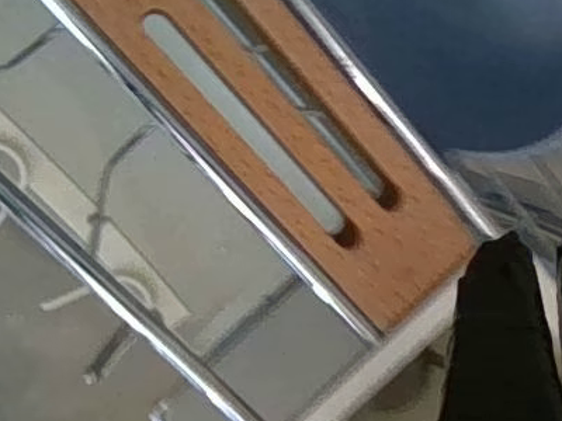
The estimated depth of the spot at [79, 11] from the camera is 0.269 m.
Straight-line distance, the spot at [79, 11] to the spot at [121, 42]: 0.013 m.
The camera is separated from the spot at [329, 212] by 0.280 m.
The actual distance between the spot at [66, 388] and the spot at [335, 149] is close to 0.658 m.
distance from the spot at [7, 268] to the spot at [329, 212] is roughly 0.619 m
